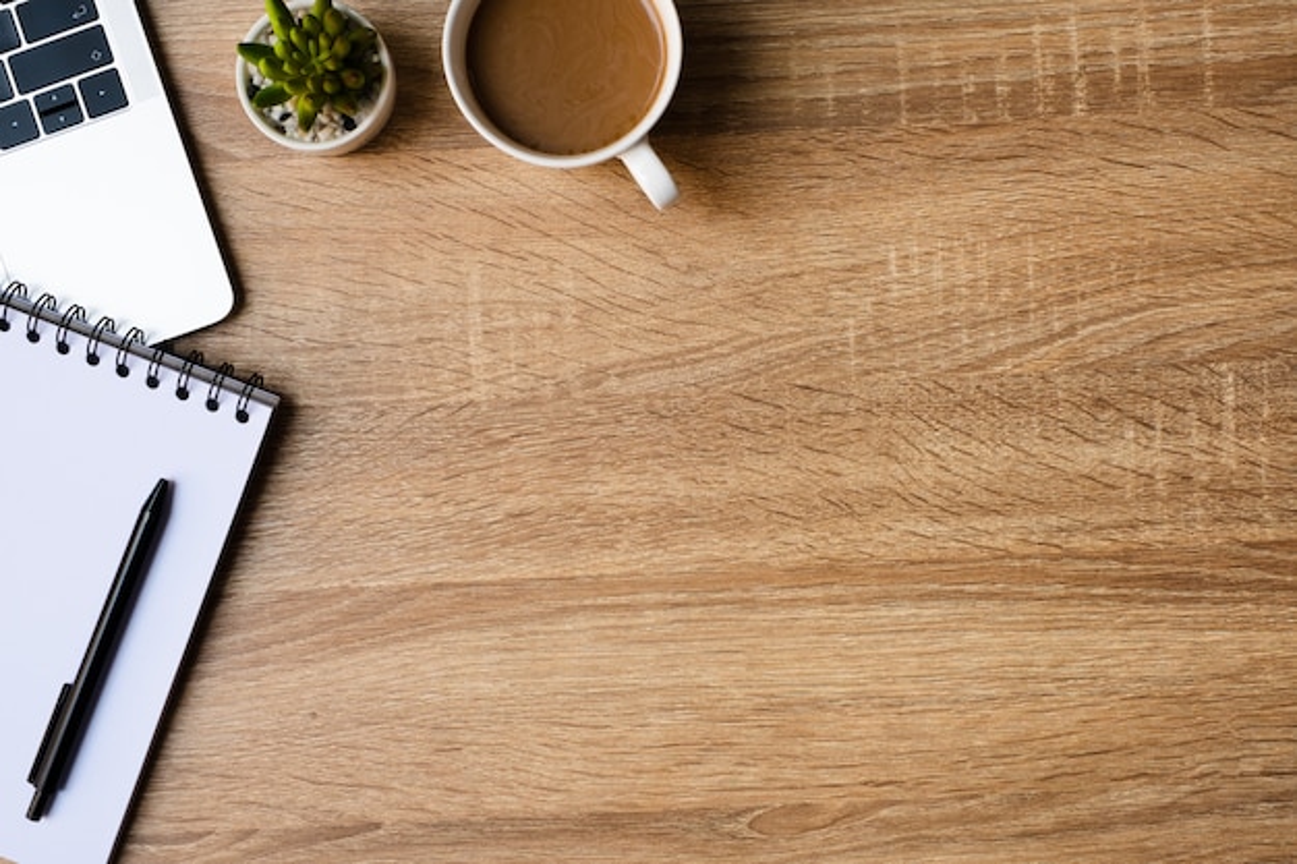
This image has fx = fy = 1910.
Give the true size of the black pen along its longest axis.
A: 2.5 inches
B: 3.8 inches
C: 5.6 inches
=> C: 5.6 inches
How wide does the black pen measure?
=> 0.4 inches
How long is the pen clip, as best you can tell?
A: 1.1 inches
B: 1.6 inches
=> B: 1.6 inches
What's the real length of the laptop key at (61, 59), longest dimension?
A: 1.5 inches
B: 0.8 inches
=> A: 1.5 inches
